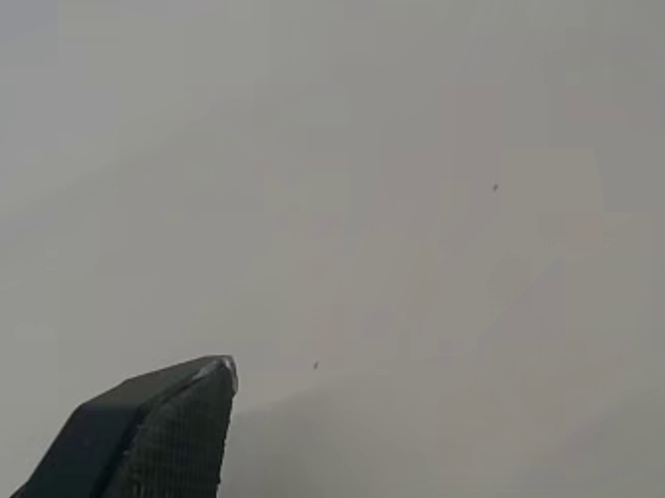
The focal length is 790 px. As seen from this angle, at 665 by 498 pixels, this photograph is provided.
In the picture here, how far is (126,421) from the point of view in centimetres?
7.6

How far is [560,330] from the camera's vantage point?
0.117 meters

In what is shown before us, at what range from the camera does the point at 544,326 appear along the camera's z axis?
0.119 meters

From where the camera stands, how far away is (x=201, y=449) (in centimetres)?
9.0

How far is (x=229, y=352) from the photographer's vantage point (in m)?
0.127

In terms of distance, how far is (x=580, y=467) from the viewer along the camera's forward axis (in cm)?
10.1

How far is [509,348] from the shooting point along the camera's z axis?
0.117 m
